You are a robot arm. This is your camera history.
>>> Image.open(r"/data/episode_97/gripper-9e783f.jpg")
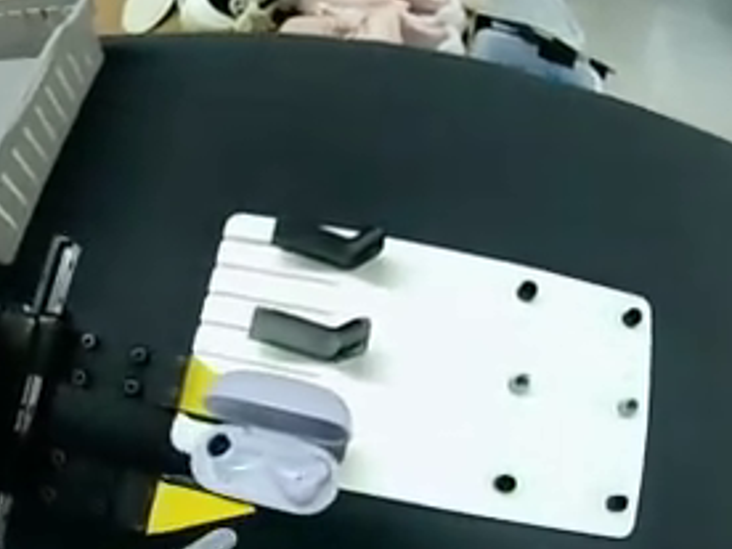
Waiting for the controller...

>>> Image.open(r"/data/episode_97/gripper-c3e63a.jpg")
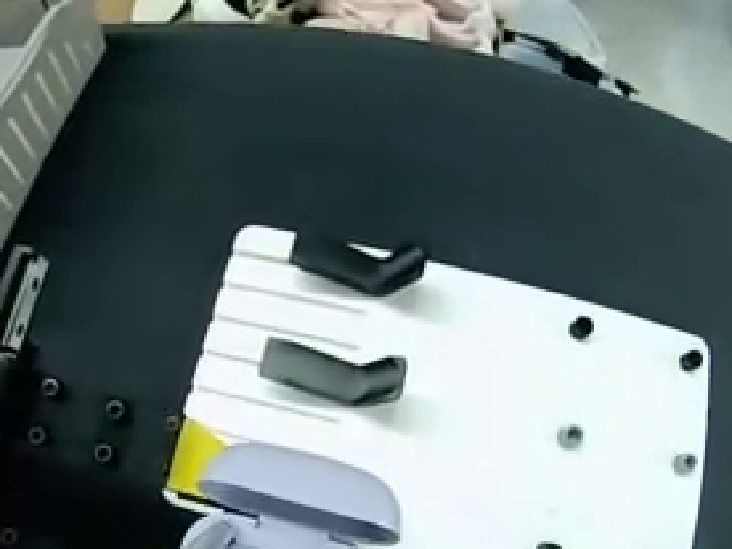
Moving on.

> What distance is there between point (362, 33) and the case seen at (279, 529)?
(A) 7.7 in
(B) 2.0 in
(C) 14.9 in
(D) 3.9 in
(C) 14.9 in
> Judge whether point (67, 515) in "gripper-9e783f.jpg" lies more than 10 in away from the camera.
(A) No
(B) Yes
(A) No
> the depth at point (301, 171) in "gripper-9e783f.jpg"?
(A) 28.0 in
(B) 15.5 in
(B) 15.5 in
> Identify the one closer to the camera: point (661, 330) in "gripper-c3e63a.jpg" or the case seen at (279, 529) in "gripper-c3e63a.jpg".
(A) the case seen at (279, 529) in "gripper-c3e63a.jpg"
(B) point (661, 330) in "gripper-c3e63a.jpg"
(A) the case seen at (279, 529) in "gripper-c3e63a.jpg"
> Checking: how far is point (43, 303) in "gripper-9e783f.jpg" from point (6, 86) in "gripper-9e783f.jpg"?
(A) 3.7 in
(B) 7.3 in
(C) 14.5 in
(C) 14.5 in
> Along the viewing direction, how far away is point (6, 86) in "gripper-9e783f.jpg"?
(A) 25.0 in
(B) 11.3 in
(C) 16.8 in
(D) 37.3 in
(C) 16.8 in
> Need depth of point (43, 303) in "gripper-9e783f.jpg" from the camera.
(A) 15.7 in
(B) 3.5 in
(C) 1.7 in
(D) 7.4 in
(D) 7.4 in
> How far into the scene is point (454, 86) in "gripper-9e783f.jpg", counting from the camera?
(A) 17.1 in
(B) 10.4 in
(A) 17.1 in
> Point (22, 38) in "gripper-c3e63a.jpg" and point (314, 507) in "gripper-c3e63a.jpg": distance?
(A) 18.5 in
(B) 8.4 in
(A) 18.5 in
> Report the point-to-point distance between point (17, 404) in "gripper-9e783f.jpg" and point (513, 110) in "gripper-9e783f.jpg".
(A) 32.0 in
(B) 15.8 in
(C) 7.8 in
(B) 15.8 in
